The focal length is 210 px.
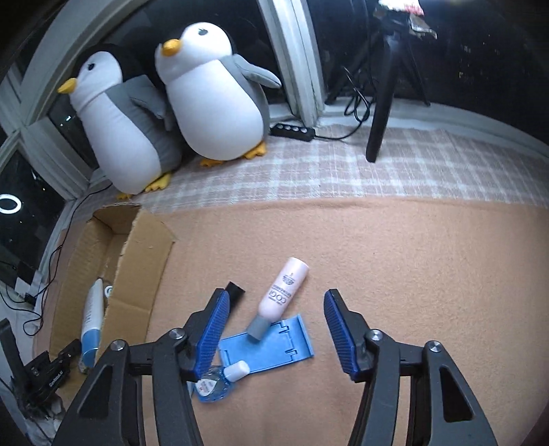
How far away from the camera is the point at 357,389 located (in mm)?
123

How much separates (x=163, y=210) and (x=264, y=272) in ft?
0.633

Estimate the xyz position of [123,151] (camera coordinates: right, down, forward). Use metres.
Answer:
(-0.232, -0.132, 0.241)

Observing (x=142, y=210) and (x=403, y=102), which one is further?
(x=403, y=102)

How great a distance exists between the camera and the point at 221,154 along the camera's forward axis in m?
0.266

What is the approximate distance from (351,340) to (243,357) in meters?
0.113

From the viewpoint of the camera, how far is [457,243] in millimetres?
152

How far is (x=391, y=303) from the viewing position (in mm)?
150

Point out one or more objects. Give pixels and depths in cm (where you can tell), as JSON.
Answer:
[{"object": "power strip", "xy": [292, 130], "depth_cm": 28.0}, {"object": "flat blue stand", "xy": [275, 347], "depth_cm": 15.3}, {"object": "box", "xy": [137, 274], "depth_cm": 17.9}, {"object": "black tripod leg", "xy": [379, 120], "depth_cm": 19.3}, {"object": "small clear blue bottle", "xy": [216, 384]}, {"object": "grey cap", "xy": [259, 327], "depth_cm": 15.1}]

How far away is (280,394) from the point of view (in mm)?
135

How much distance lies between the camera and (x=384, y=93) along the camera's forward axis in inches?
6.64

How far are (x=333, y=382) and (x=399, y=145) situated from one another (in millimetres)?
287

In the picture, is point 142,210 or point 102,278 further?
point 102,278

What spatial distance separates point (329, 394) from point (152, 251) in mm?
216

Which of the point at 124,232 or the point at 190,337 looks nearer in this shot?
the point at 190,337

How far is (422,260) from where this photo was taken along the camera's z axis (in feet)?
0.518

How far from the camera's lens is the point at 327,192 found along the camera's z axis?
0.718 ft

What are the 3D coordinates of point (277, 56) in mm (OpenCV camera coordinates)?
(2, -248, 210)
